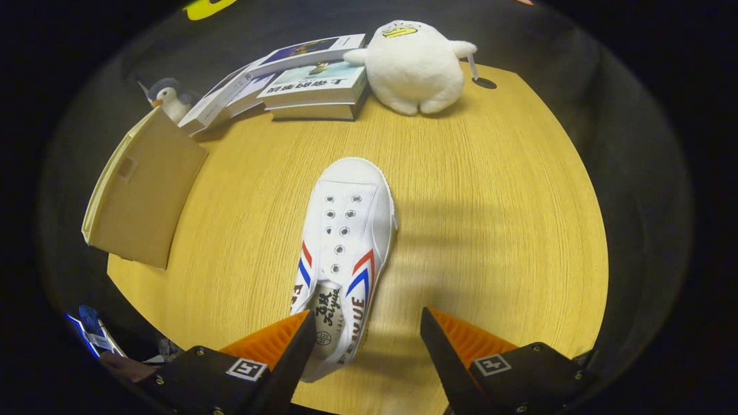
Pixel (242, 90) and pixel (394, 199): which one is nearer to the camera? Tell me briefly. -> Pixel (394, 199), it seems.
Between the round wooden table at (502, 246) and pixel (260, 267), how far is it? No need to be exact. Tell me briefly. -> Estimated: 28cm.
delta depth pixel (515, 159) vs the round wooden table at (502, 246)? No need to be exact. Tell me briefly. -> That's about 5cm.
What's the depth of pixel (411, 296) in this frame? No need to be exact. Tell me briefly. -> 20cm.
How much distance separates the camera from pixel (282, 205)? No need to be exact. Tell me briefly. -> 27cm from the camera.
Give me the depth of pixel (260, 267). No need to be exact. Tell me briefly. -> Close to 24cm.
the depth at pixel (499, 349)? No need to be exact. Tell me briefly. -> 7cm, roughly.
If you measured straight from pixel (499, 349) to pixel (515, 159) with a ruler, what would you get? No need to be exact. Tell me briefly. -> That's roughly 28cm.
